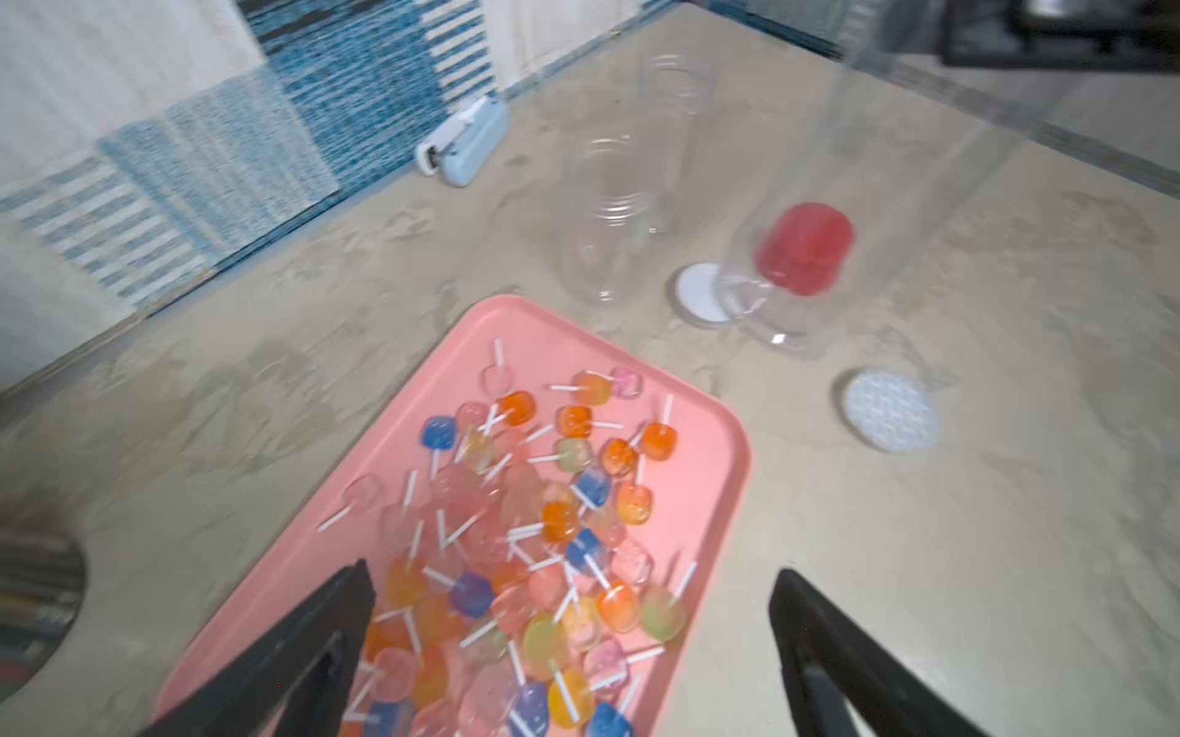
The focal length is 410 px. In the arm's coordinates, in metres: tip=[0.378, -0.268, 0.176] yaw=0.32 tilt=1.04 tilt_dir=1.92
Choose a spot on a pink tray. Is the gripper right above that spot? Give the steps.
Pink tray: pixel (698, 484)
Where the gripper would land: (583, 618)
Offset right in the picture ≈ 0.071 m
Offset up in the picture ≈ 0.066 m
Picture right, in the arm's axes = (cos(yaw), sin(yaw)) = (cos(0.32), sin(0.32)) = (0.949, 0.315)
Picture up, in the arm's axes = (-sin(yaw), cos(yaw)) = (-0.315, 0.949)
Move = offset right × picture right + offset up × picture up = 0.071 × (0.949, 0.315) + 0.066 × (-0.315, 0.949) = (0.047, 0.085) m
New position = tip + move = (0.378, -0.268) + (0.047, 0.085) = (0.425, -0.183) m
Length of the move = √(0.047² + 0.085²) = 0.097 m
Lined up (within 0.02 m)? 0.097 ≥ 0.02, so no
